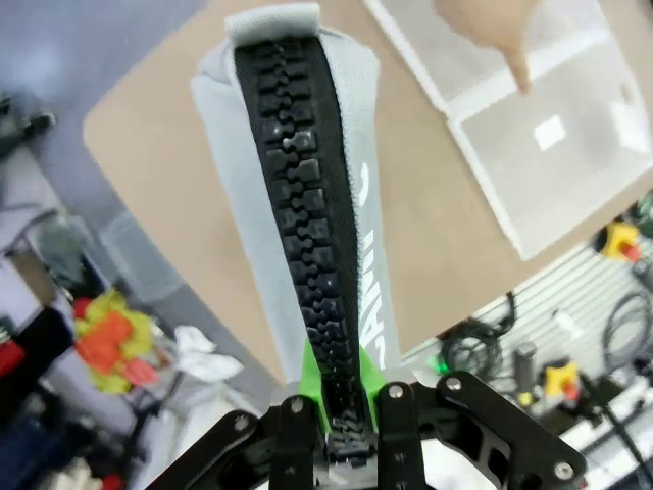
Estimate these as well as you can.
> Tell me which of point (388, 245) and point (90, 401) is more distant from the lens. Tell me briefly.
Seen from the camera, of point (388, 245) and point (90, 401) the further one is point (90, 401).
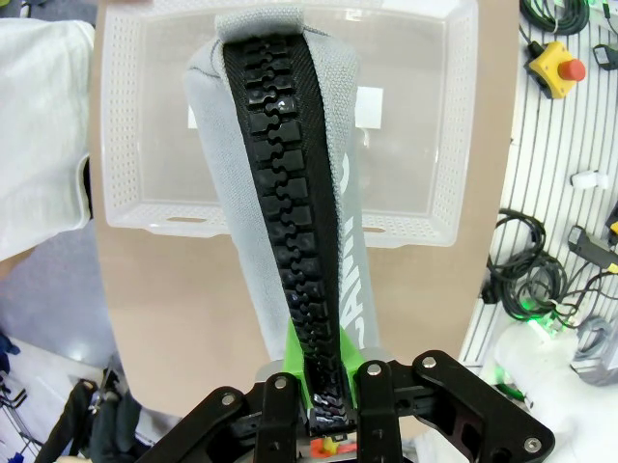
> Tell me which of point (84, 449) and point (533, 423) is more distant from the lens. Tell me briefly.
Seen from the camera, of point (84, 449) and point (533, 423) the further one is point (84, 449).
